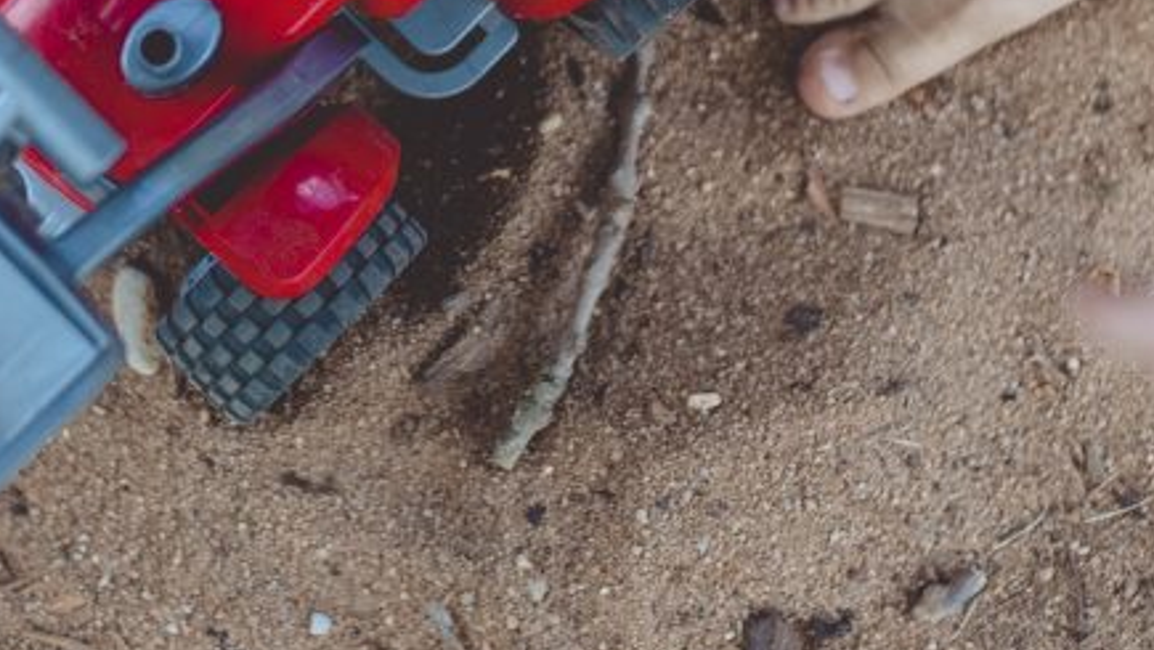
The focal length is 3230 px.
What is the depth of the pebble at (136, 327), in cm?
89.1
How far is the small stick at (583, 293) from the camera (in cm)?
89.3
